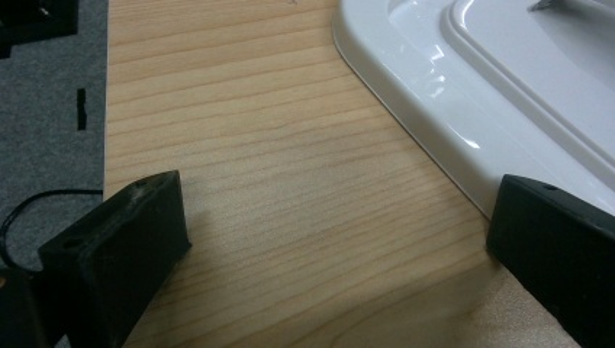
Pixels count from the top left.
### camera to the point at (437,213) distance pls
A rough figure will do.
~10 cm

### Is the point at (39,126) at less than 200 cm from the camera? Yes or no?
Yes

### Tell me whether the point at (25,184) is closer to the camera than the point at (151,328). Yes or no?
No

### What's the depth to the point at (470,254)? A rough figure will do.
~10 cm

### Check if the point at (604,176) is closer to camera than the point at (299,26). Yes or no?
Yes

### need distance the point at (470,254) to the point at (151,328)
A rough figure will do.
~10 cm

